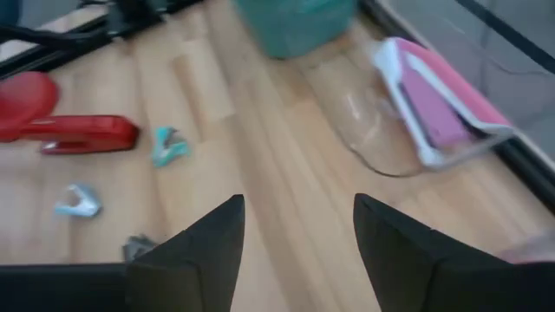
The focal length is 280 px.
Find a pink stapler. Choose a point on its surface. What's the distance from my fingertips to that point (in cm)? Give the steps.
Where the fingertips would meet: pixel (302, 205), depth ≈ 10.9 cm
Pink stapler: pixel (449, 116), depth ≈ 28.9 cm
Ahead = object depth - fingertip depth = 28.9 - 10.9 = 18.0 cm
Right of the fingertips ≈ 17.1 cm
Down from the fingertips ≈ -6.1 cm
Straight-line distance = √(ahead² + right² + down²) = √(18.0² + 17.1² + (-6.1)²) = 25.6 cm
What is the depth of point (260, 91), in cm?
42.2
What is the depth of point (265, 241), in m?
0.319
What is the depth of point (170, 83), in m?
0.475
